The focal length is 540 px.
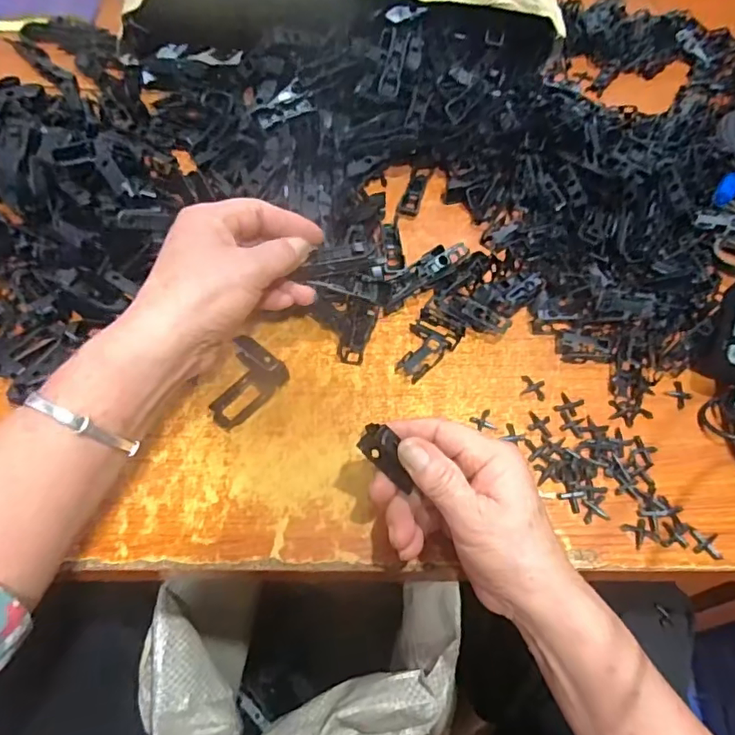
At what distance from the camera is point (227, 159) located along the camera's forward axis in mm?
528

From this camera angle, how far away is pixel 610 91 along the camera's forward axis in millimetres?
655

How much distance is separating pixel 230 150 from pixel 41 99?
0.671 ft

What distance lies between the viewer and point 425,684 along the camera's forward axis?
378 mm

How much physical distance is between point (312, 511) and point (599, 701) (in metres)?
0.194

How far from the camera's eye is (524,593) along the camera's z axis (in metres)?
0.272

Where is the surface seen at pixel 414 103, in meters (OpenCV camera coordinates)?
(0.048, -0.254, 0.541)

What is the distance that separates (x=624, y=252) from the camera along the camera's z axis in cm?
45.2

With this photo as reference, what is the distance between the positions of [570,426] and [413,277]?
0.575ft

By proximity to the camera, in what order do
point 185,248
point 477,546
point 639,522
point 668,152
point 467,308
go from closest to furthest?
point 477,546 < point 185,248 < point 639,522 < point 467,308 < point 668,152

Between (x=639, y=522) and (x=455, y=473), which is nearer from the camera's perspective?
(x=455, y=473)

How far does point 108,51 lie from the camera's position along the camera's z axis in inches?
25.66

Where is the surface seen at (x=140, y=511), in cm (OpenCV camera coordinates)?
(-14.3, 9.4, 34.5)

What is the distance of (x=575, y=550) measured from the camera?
334 millimetres

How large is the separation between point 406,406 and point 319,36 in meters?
0.408

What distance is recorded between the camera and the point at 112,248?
1.428 feet

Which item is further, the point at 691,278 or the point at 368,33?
the point at 368,33

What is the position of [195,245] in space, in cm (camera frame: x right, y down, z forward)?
(-9.4, -6.6, 31.2)

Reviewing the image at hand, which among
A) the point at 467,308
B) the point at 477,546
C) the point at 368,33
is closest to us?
the point at 477,546

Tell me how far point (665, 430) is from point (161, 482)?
360mm

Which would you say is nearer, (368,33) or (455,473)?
(455,473)

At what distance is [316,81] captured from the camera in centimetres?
54.9

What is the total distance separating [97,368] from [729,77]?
777 mm
